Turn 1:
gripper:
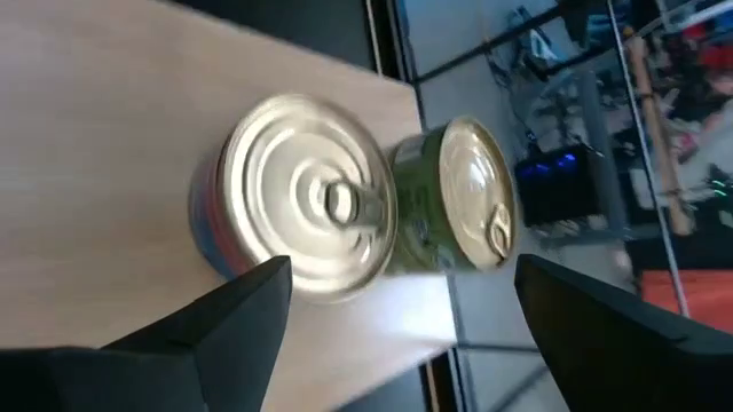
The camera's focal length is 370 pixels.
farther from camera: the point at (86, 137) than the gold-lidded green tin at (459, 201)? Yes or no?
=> No.
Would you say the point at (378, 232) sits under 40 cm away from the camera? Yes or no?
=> Yes.
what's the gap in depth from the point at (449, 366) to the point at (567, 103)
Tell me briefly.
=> The gap is 248.8 cm.
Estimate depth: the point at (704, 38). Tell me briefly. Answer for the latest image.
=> 212.6 cm, roughly.
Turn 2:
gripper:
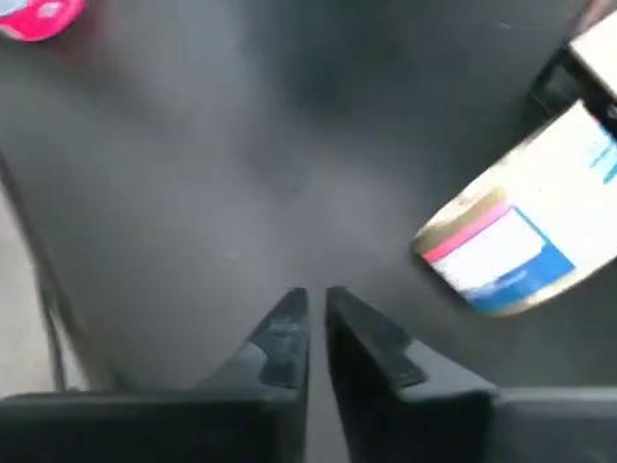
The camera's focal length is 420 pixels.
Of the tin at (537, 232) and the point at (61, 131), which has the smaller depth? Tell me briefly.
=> Should be the tin at (537, 232).
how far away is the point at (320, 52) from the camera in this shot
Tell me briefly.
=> The point at (320, 52) sits about 24.8 cm away.
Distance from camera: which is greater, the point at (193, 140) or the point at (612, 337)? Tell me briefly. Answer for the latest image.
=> the point at (193, 140)
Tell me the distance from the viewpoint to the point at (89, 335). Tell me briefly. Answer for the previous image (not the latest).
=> The camera is 12.2 cm from the point at (89, 335).
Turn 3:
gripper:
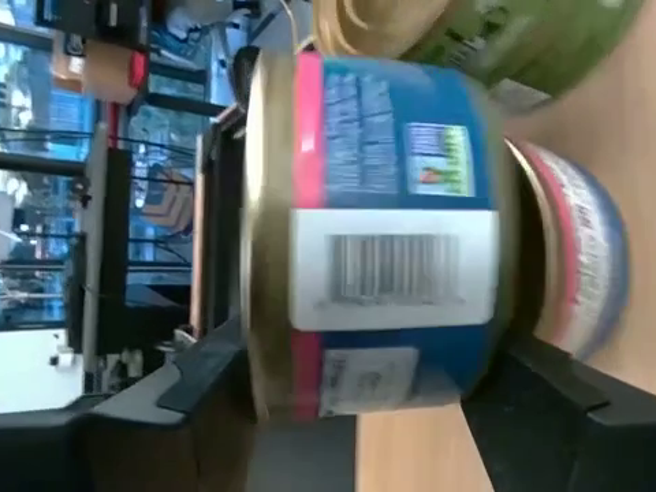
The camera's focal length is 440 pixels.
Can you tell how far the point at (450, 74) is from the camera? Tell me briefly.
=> Looks like 8.8 cm.
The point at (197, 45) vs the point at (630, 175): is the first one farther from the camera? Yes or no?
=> Yes.
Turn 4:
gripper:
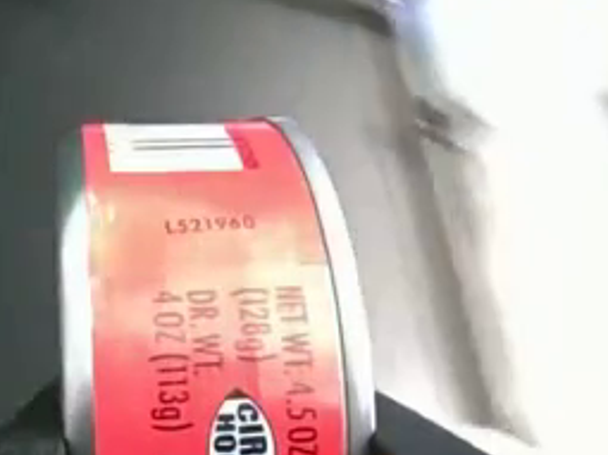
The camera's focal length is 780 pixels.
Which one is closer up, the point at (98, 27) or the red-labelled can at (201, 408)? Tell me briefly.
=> The nearer one is the red-labelled can at (201, 408).
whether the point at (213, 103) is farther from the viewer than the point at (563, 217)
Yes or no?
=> No.
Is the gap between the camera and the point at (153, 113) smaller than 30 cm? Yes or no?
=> No.
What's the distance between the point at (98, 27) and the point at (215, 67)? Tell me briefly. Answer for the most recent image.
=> My estimate is 9.0 cm.
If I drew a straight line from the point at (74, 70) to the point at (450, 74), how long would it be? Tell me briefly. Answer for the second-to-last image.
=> About 233.6 cm, straight-line.
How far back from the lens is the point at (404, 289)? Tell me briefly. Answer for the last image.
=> About 58.3 cm.
